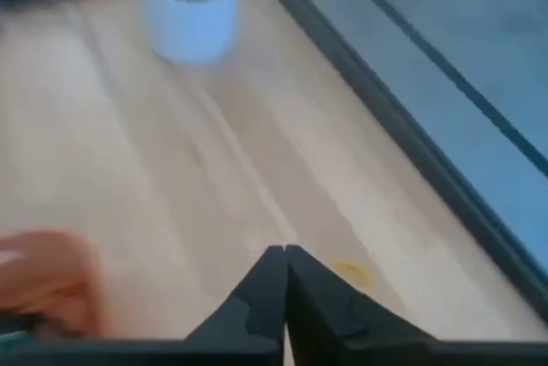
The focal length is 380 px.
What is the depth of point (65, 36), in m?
0.413
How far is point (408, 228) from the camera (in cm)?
34.7
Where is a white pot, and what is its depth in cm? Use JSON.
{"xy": [191, 24], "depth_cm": 36.4}
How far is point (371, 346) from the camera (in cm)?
5.6
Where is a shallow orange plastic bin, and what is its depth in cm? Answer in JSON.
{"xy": [27, 272], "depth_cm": 25.5}
